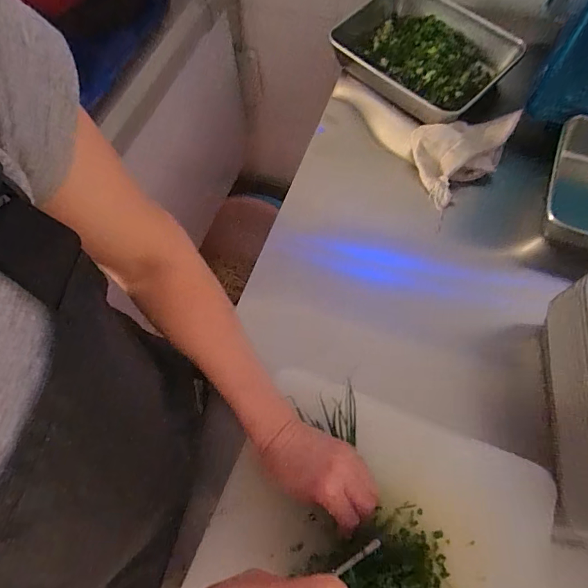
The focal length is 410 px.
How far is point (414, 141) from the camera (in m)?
0.62
